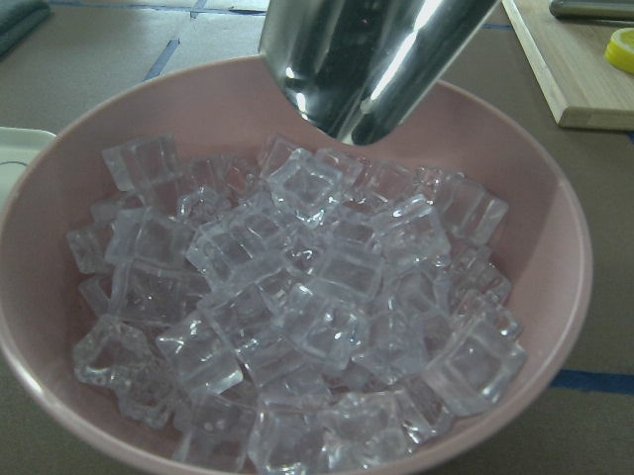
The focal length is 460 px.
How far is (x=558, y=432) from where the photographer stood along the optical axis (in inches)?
7.97

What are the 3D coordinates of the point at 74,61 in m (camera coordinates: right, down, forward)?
(-0.222, -0.164, 0.421)

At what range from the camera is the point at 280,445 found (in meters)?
0.145

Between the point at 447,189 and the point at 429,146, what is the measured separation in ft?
0.098

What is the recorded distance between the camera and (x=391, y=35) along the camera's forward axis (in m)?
0.163

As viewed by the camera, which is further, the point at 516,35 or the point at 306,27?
the point at 516,35

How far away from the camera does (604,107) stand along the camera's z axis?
350 millimetres

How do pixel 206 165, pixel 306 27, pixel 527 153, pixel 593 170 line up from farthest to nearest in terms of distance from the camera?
pixel 593 170 > pixel 206 165 > pixel 527 153 > pixel 306 27

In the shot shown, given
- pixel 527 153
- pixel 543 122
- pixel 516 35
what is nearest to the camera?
pixel 527 153

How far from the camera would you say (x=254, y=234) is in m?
0.209

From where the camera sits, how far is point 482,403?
14.4 centimetres

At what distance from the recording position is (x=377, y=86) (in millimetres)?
178

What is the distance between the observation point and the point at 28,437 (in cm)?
19.8

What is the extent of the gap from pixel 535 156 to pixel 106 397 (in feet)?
0.628

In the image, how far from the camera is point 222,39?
45.6 cm

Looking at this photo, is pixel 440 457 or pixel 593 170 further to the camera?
pixel 593 170

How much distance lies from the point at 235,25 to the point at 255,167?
29.4 centimetres

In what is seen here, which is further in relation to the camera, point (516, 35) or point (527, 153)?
point (516, 35)

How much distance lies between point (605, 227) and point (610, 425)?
133 mm

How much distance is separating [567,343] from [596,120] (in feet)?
0.937

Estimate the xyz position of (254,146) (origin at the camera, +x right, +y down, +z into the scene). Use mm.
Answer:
(-35, -52, 255)

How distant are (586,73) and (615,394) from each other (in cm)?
28.5

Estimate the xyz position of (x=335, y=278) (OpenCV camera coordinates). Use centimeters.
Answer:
(0.7, 1.6, 19.0)
